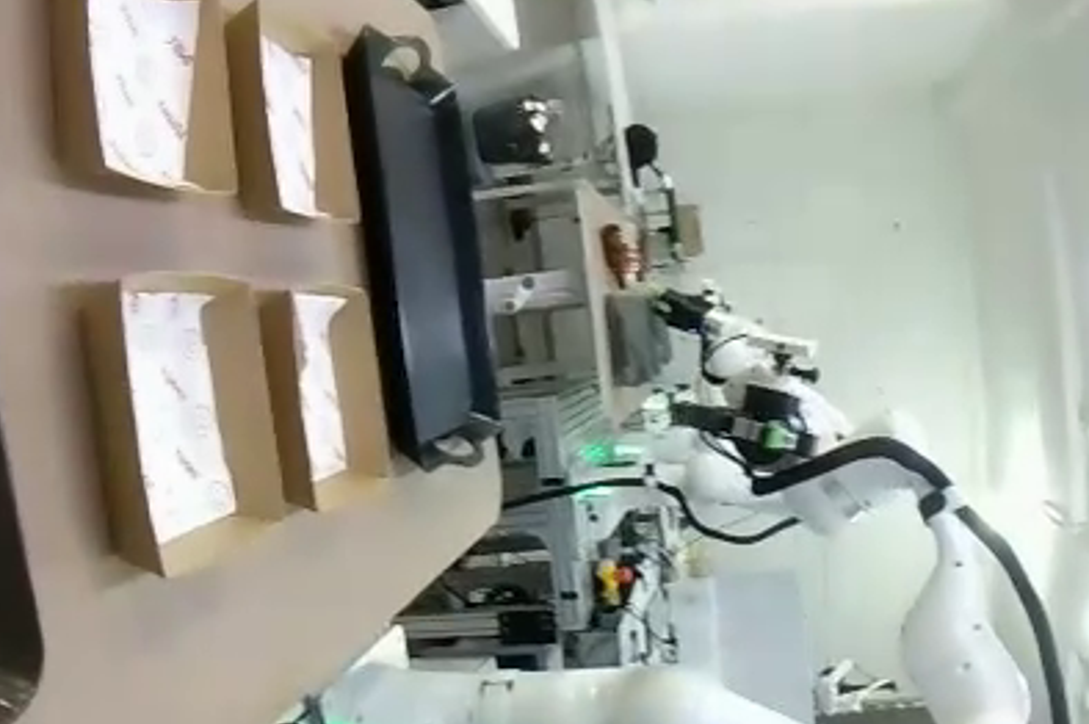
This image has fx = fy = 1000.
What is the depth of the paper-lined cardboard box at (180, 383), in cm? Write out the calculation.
Actual size ~ 15.6 cm
Edges: (165, 275), (206, 565)
Apparent size = sqrt((206 - 165)**2 + (565 - 275)**2) = 293 px
Depth = focal length * actual size / apparent size = 1000 * 15.6 / 293 = 53.2 cm
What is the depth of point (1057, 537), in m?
3.692
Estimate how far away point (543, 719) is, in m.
1.015
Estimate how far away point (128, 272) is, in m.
0.491
